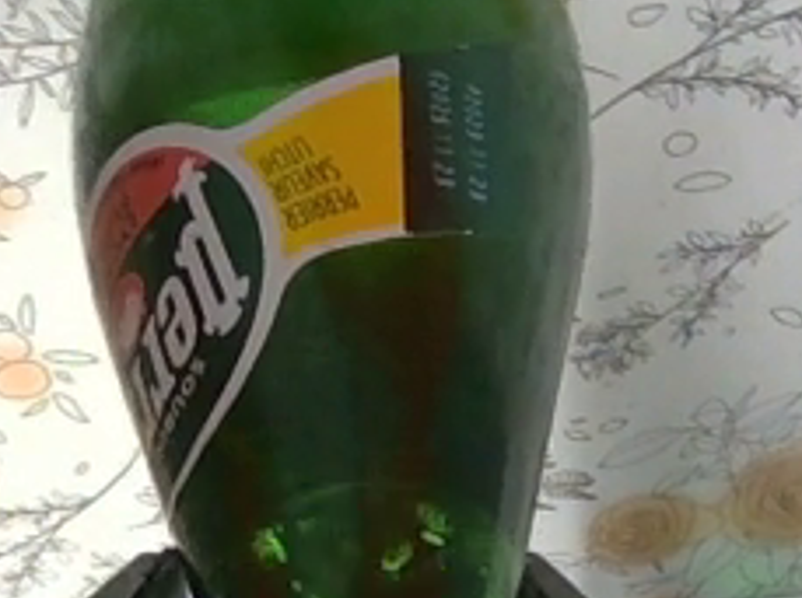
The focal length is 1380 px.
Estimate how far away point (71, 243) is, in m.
0.279
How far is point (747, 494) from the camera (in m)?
0.348
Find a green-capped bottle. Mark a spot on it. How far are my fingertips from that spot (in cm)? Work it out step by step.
Where the fingertips would meet: pixel (335, 558), depth ≈ 14.9 cm
Green-capped bottle: pixel (334, 92), depth ≈ 13.2 cm
Ahead = object depth - fingertip depth = 13.2 - 14.9 = -1.7 cm
Right of the fingertips ≈ 0.0 cm
Down from the fingertips ≈ -4.7 cm
Total distance = sqrt(ahead^2 + right^2 + down^2) = sqrt((-1.7)^2 + 0.0^2 + (-4.7)^2) = 5.0 cm
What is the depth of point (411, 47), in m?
0.135
